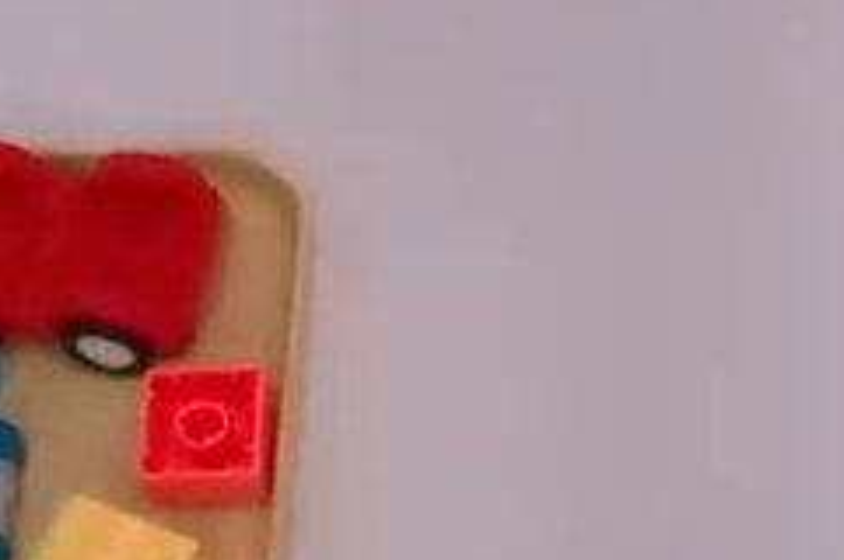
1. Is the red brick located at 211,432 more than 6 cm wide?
no
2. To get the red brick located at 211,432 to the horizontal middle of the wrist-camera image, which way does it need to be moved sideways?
right
